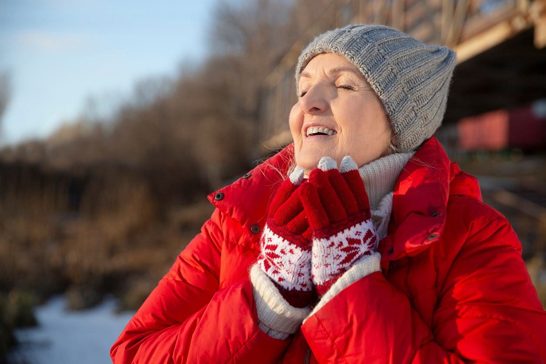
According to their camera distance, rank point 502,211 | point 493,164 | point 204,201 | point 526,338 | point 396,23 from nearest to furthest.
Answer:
point 526,338 → point 396,23 → point 502,211 → point 204,201 → point 493,164

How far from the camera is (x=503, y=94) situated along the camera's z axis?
7.21 metres

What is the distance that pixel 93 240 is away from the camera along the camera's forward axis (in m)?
8.59

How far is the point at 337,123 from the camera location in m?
1.65

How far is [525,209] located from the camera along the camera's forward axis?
10625 mm

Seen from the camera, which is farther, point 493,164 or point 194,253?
point 493,164

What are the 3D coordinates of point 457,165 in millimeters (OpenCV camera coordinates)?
(739, -65, 1769)

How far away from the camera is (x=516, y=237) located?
56.2 inches

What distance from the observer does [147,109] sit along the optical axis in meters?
23.4

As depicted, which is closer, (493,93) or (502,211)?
(493,93)

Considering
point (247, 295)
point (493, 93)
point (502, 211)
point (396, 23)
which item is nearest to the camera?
point (247, 295)

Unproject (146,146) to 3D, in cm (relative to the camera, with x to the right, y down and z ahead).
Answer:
(-551, -157, 1930)

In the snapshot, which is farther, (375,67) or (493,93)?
(493,93)

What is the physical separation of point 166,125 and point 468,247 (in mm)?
21324

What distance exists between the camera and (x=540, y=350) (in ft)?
4.01

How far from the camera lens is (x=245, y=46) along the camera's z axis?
73.7 ft

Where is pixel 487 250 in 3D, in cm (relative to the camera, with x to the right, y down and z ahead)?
(66, 21, 135)

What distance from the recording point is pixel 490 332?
3.94 feet

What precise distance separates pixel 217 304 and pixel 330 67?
98cm

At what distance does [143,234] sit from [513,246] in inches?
372

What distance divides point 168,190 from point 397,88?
13307 millimetres

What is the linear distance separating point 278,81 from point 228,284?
487 inches

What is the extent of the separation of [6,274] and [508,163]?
2163 centimetres
